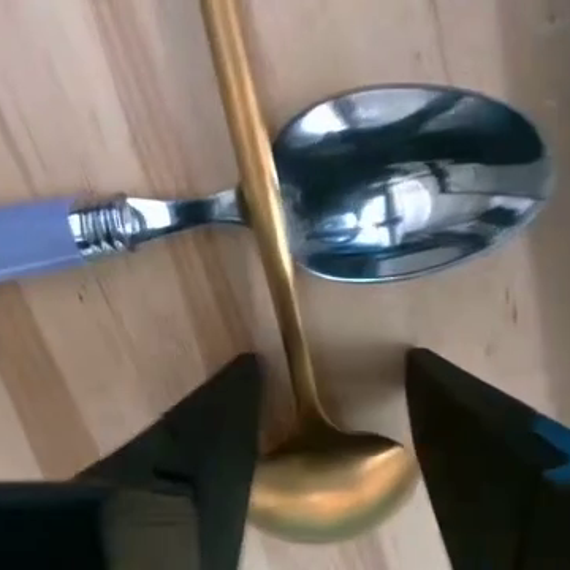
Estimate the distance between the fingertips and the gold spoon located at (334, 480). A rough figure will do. Roughly 0.02 m.
